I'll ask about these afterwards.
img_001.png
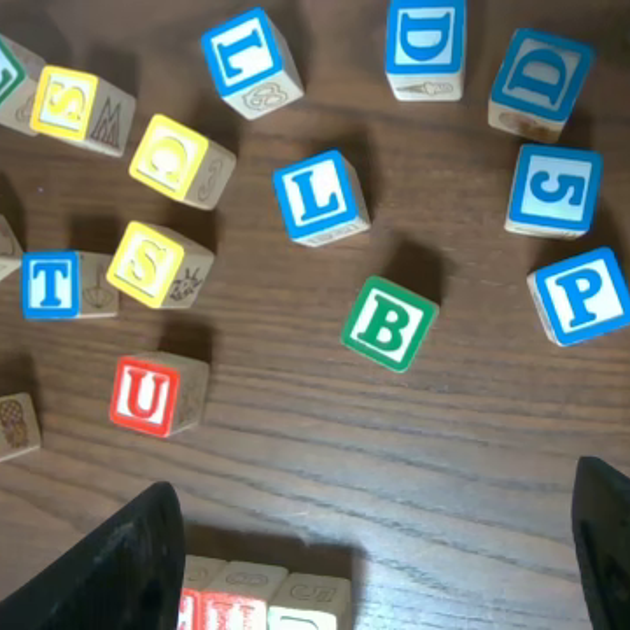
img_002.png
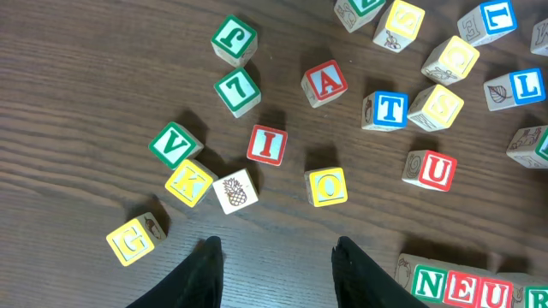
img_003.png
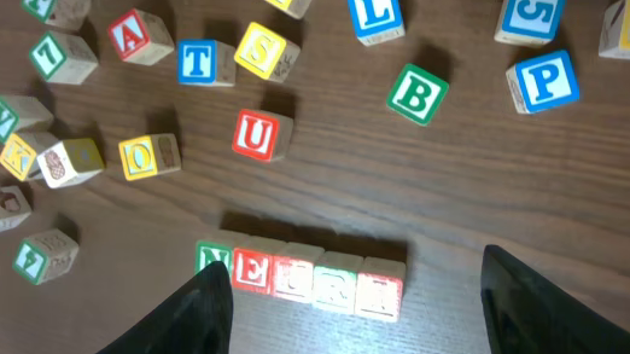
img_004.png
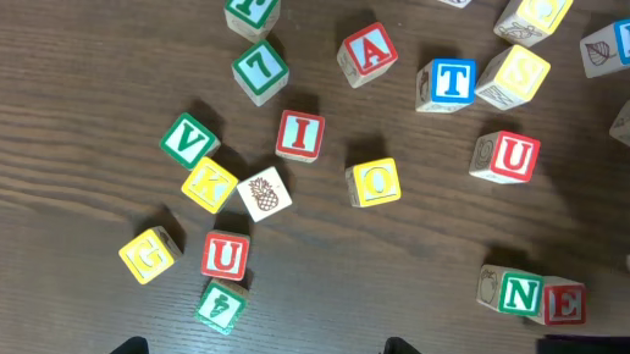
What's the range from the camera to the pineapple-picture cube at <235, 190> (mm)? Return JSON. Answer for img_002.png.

{"answer_mm": 233}

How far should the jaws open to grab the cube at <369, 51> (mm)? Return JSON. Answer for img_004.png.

{"answer_mm": 38}

